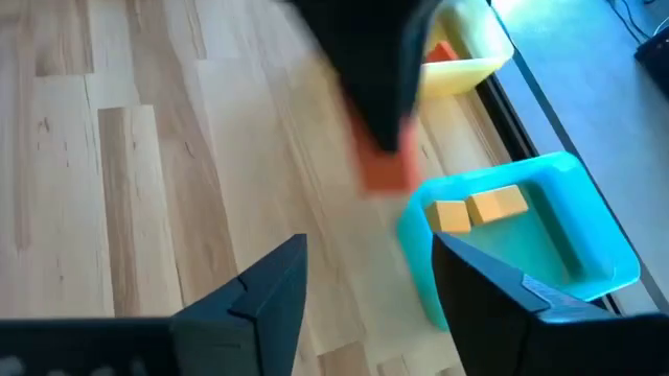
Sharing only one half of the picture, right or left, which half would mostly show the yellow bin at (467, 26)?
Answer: right
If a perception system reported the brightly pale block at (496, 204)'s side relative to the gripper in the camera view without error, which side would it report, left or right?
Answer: right
